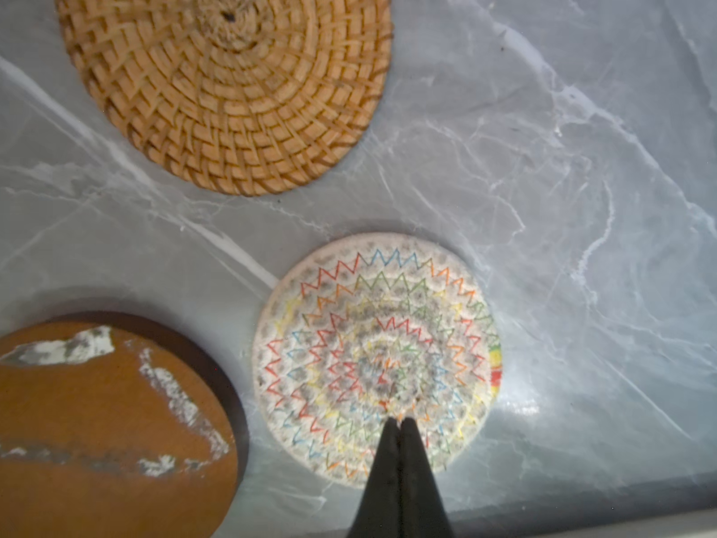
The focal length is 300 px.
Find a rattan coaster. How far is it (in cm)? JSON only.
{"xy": [239, 88], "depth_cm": 10.5}
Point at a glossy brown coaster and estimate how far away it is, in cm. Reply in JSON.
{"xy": [111, 453], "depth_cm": 11.9}
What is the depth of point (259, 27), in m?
0.104
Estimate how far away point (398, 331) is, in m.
0.124
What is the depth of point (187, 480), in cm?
12.4
